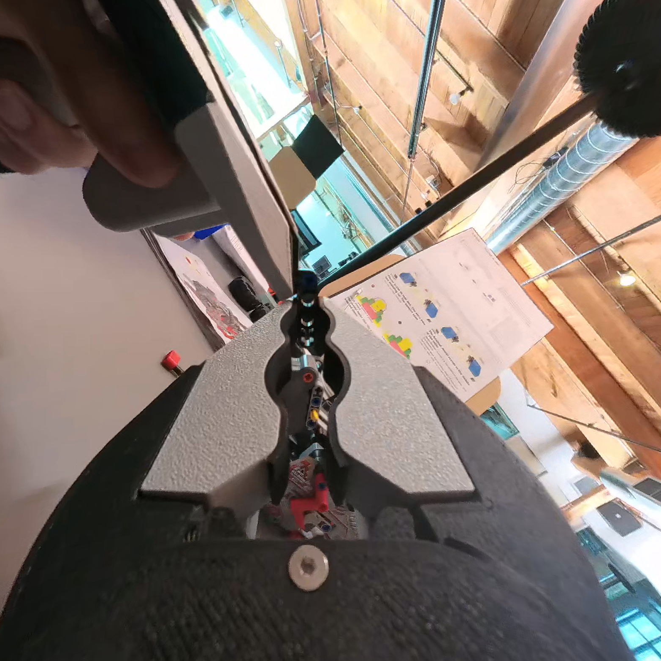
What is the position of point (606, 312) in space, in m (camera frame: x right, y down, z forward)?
(3.170, -0.195, 4.168)

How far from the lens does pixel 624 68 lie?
100.2cm

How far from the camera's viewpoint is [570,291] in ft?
13.937

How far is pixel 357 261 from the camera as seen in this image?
40.77 inches

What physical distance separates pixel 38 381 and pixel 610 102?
1522 mm

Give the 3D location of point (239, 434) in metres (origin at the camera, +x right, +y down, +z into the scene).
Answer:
(-0.020, 0.023, 0.073)

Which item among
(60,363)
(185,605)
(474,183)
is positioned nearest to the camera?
(185,605)

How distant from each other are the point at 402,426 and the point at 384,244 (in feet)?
3.315

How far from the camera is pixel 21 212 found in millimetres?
192

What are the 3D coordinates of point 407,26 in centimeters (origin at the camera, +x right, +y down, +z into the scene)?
(91.9, -370.6, 424.4)

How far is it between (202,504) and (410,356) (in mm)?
587

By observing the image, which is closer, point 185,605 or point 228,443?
point 185,605

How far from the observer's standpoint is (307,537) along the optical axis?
8.76 inches

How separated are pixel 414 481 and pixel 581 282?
16.774 feet

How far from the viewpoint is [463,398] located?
24.44 inches

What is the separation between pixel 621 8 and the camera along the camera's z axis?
3.067 ft

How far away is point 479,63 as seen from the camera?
10.867ft

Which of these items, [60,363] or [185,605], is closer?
[185,605]

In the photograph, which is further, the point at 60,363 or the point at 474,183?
the point at 474,183

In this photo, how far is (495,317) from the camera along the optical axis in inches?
28.14

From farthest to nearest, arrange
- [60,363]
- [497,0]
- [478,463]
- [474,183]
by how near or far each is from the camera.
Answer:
[497,0]
[474,183]
[60,363]
[478,463]

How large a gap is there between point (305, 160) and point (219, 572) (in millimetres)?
2258

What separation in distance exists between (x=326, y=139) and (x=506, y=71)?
2.444m
